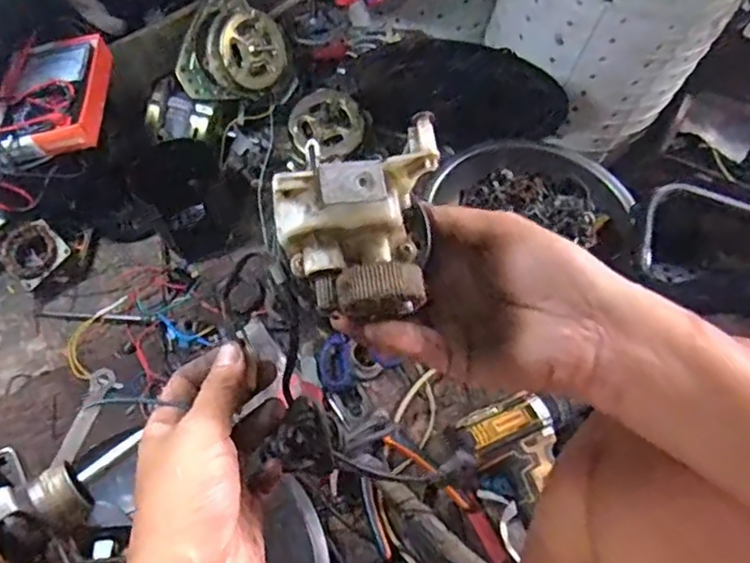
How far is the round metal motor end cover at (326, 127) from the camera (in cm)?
94.3
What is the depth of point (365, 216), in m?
0.269
